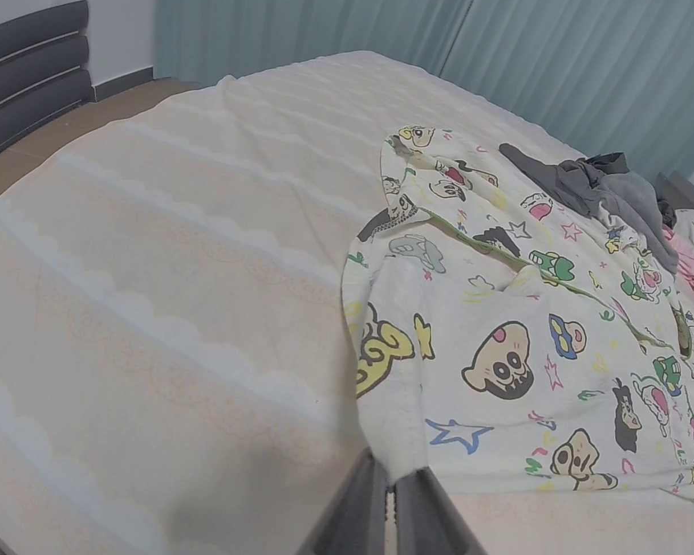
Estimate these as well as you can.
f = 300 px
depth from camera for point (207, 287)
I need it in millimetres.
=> 152
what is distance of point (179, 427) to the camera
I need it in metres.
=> 0.103
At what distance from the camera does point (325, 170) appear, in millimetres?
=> 268
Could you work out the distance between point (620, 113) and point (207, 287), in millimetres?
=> 1930
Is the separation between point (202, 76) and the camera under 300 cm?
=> Yes.
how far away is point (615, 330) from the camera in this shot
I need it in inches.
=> 7.6
